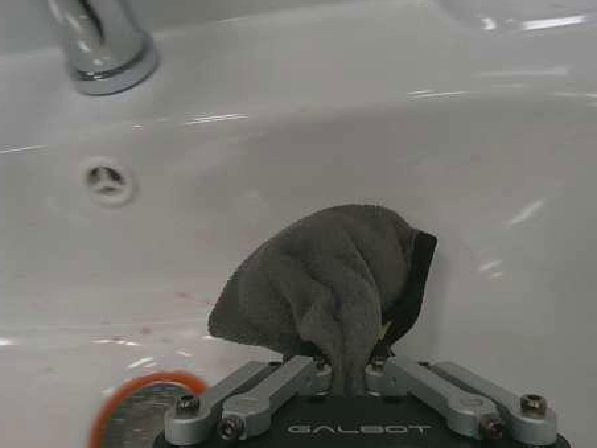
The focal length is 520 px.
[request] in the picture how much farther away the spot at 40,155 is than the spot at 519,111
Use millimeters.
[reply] approx. 34 mm
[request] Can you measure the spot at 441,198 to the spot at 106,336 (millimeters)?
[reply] approx. 203 mm
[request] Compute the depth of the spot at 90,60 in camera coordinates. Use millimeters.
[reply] approx. 262 mm
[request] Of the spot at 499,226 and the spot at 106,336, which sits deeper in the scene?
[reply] the spot at 106,336
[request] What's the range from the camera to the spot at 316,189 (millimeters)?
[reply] approx. 252 mm
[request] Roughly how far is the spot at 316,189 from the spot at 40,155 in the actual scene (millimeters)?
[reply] approx. 136 mm
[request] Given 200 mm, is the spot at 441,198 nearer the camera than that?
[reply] no
